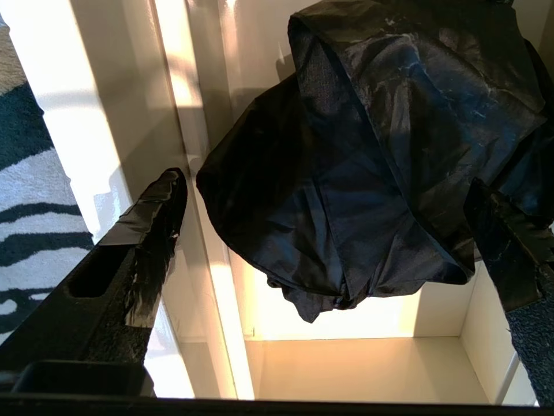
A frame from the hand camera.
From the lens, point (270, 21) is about 8 in away.
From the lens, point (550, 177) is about 7 in away.
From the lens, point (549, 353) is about 3 in away.
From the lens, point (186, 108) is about 6 in away.
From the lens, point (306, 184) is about 6 in away.
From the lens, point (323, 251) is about 7 in away.
